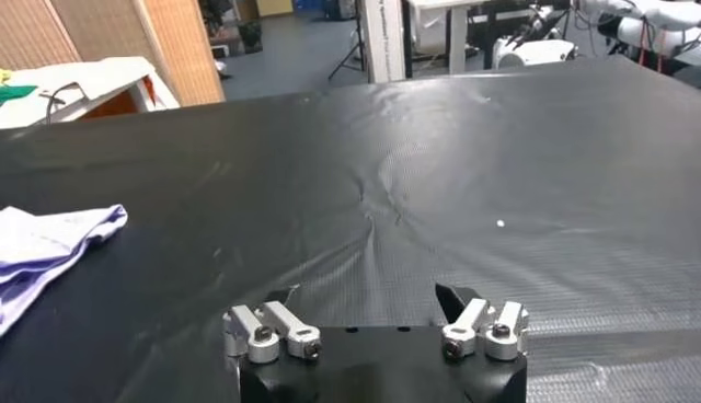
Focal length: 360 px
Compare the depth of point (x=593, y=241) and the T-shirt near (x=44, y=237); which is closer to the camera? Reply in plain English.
Point (x=593, y=241) is in front.
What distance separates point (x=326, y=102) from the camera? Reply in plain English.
Its depth is about 58.2 centimeters.
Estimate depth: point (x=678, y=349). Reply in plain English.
19.9 centimeters.
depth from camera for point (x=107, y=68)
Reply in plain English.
I'd estimate 105.5 centimeters.
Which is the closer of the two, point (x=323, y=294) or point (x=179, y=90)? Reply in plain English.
Point (x=323, y=294) is nearer the lens.
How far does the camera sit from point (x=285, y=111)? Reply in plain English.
57.6 centimeters.
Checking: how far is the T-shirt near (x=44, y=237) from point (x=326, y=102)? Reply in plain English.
Roughly 40.2 centimeters.
